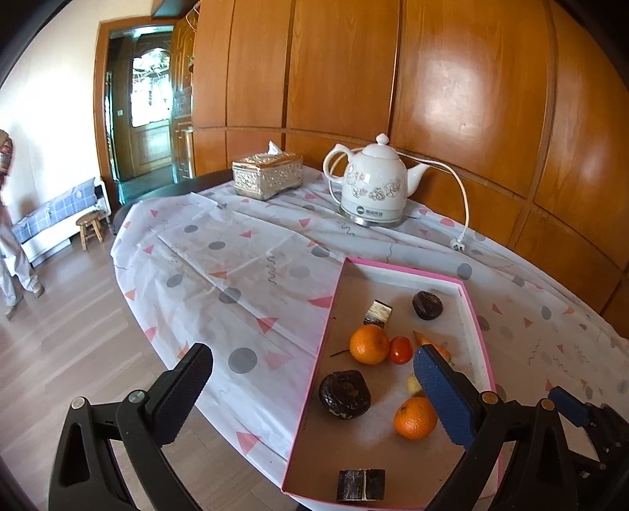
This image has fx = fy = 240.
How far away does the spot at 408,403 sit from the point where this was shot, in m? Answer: 0.17
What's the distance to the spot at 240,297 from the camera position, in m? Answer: 0.30
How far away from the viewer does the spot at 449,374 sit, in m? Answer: 0.08
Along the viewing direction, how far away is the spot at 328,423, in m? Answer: 0.18
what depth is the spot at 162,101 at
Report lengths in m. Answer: 2.62
